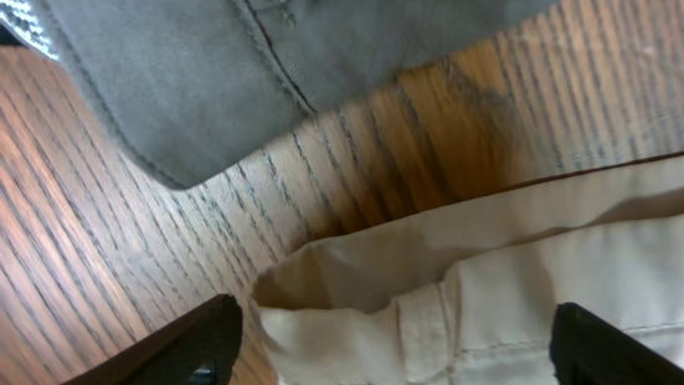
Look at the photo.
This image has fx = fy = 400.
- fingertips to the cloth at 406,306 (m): 0.006
